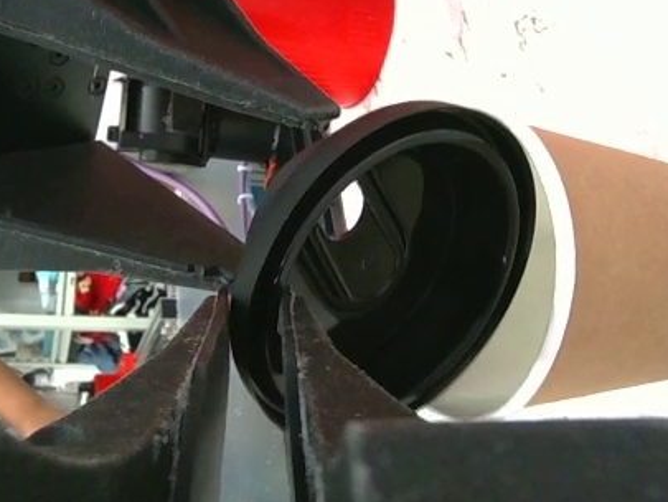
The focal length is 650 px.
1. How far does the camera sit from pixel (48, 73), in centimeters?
17.1 cm
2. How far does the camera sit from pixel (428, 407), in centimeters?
18.6 cm
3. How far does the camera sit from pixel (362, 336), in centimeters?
17.1 cm
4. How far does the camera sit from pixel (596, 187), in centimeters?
15.3 cm
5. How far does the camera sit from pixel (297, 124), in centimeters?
13.9 cm
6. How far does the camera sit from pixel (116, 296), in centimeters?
220.2 cm
